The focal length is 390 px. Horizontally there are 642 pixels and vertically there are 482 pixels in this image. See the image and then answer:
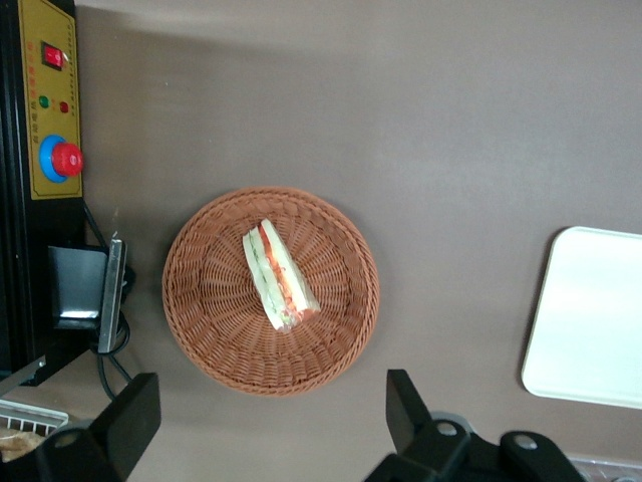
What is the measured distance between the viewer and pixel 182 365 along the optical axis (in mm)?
600

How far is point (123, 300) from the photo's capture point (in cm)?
57.4

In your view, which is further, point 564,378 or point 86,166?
point 564,378

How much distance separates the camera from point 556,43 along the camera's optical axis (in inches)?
20.58

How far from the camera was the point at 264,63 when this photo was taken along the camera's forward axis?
0.53 meters

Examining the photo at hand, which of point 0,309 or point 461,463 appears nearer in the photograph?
point 461,463

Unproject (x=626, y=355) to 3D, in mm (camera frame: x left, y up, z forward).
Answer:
(-463, -168, 592)

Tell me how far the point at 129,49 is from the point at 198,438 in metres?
0.59

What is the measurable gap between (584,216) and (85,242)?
0.73 meters

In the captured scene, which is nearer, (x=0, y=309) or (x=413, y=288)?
(x=0, y=309)

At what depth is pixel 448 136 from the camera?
0.54 metres

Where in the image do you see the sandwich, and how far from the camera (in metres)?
[277,275], 0.477 metres

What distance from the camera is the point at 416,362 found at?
1.965ft

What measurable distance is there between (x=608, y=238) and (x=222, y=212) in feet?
1.81

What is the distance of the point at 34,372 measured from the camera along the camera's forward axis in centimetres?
47.0

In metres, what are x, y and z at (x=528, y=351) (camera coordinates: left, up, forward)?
(-0.313, -0.162, 0.592)

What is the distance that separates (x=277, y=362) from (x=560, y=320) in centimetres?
43.0

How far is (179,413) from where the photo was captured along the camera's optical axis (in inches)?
24.20
